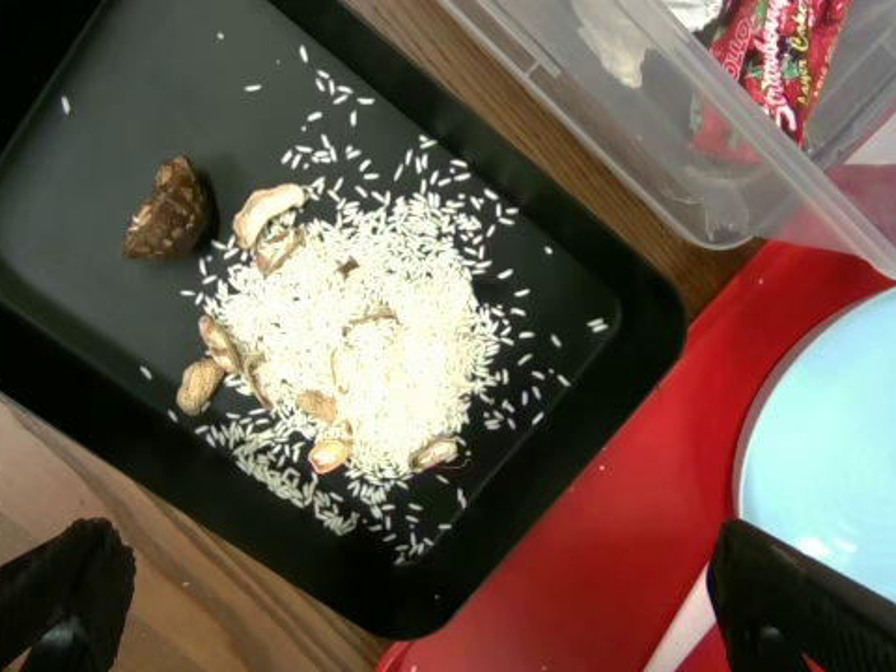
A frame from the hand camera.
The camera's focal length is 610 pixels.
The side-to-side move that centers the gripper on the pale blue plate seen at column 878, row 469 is 0.22 meters right.
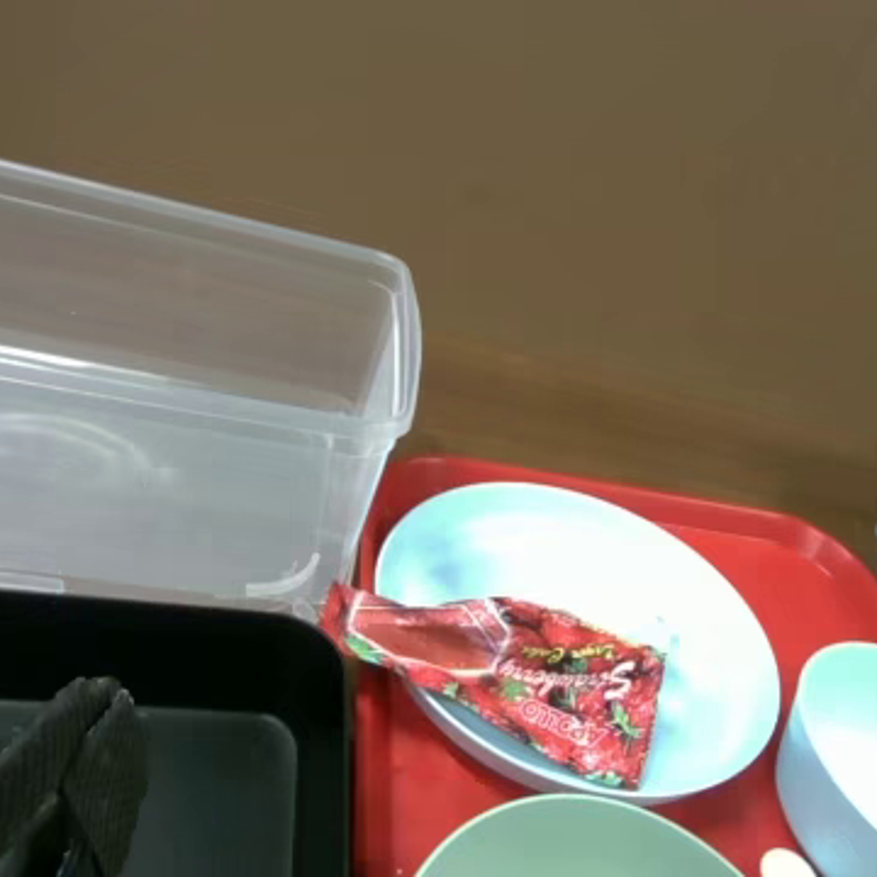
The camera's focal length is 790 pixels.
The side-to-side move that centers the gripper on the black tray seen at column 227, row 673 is 0.10 meters left.
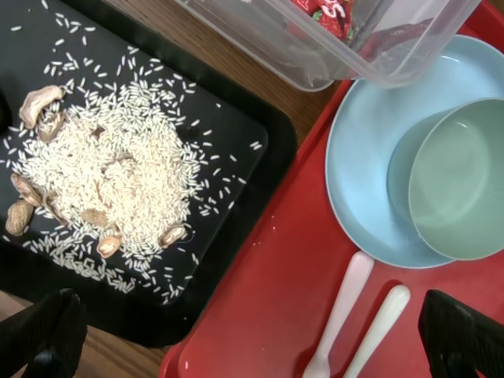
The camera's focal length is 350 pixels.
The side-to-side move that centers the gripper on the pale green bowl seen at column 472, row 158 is 0.19 meters right.
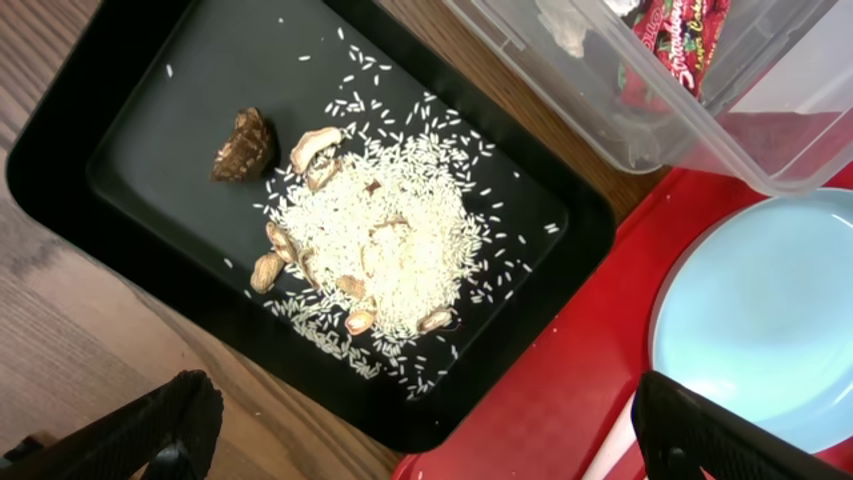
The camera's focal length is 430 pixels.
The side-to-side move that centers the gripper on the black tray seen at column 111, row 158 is 0.18 meters left.
